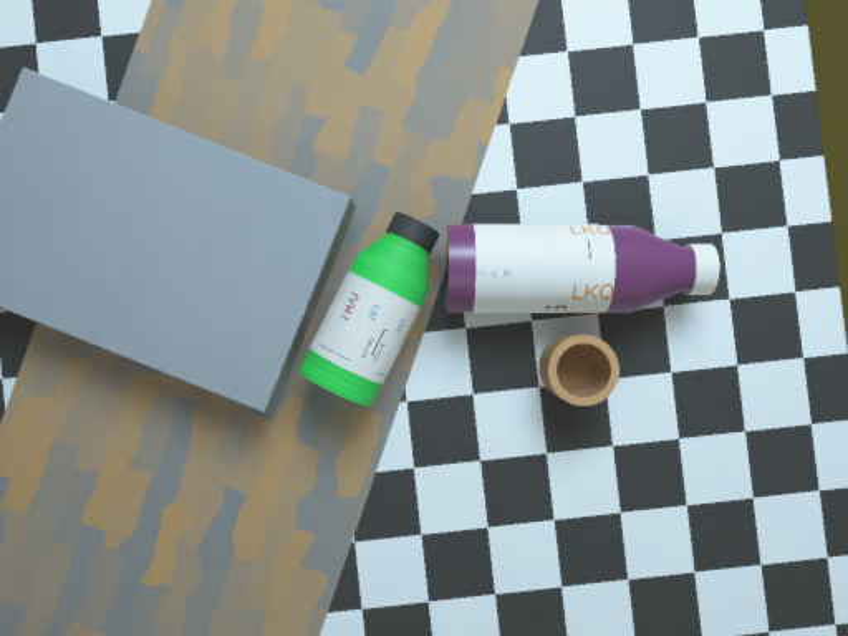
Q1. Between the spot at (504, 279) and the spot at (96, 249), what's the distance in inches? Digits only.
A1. 9.3

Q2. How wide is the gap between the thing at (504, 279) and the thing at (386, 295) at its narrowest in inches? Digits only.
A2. 0.2

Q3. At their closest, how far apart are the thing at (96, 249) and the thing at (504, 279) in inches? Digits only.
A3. 2.3

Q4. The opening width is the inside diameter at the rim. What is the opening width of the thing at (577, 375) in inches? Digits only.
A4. 1.2

